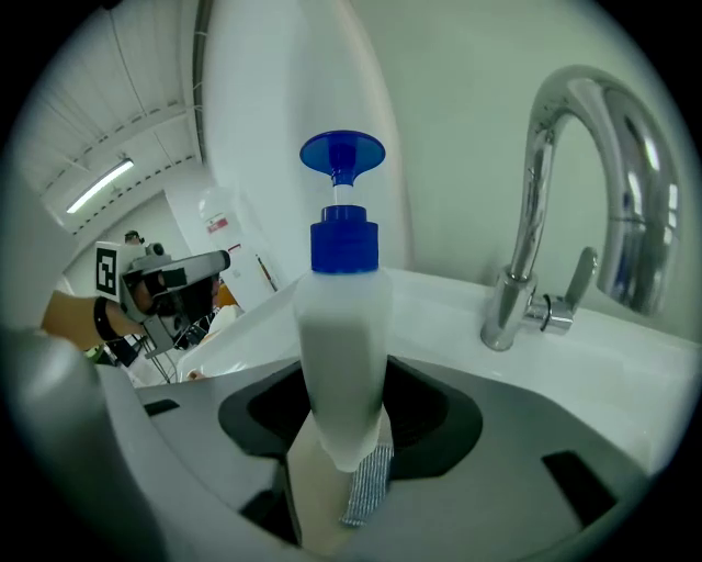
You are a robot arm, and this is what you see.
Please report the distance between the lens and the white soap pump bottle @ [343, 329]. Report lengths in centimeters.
5.6
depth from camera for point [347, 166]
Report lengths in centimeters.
6.4
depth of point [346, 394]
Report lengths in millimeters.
69
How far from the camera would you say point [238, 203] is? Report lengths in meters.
1.112
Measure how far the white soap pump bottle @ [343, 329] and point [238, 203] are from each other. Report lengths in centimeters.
151.5
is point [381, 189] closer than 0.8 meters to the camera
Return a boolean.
True
